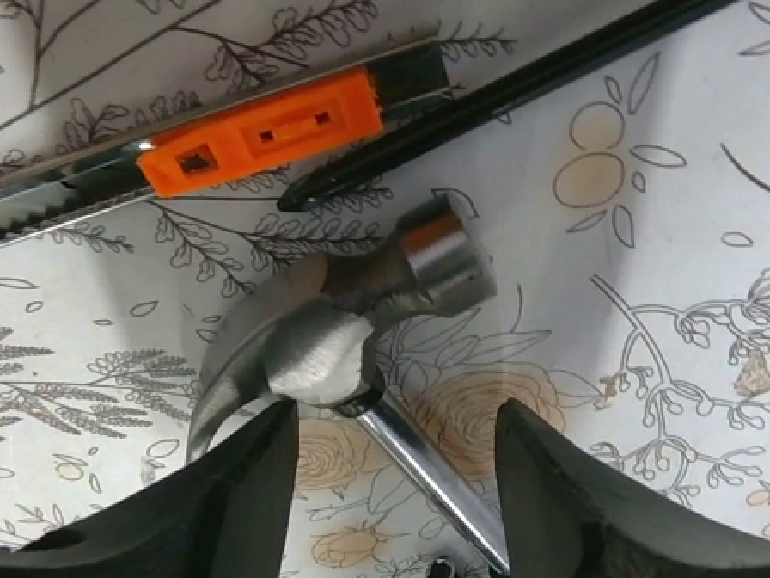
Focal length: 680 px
1. How far away along the pointing direction is the long black driver near (530,78) from the gripper fingertips?
~1.3 centimetres
2. Tell me the along-axis distance from the gripper's tips to the orange cutter near (256,138).
~0.6 centimetres
3. How far is the hammer near (334,336) laterally from where the fingertips are?
1.0 centimetres to the left
